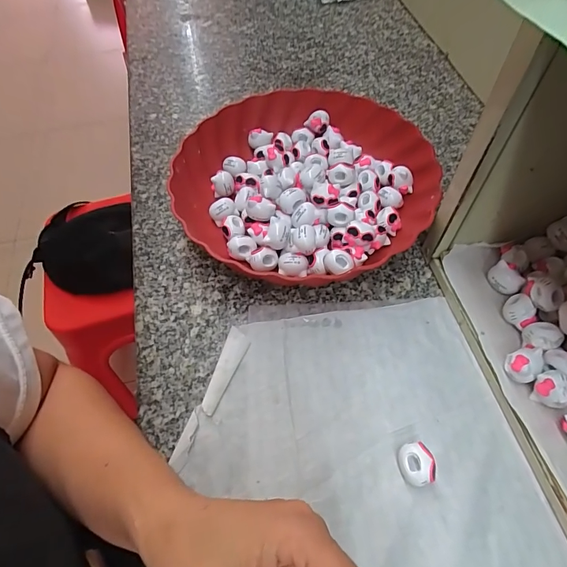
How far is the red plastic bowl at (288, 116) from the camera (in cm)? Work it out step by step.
Edges: (167, 187), (441, 187)
Real size ≈ 27.0 cm
Size in the image = 441 - 167 = 274 px
Focal length ≈ 390 px
Distance = focal length × real size / size in the image = 390 × 27.0 / 274 = 38.4 cm
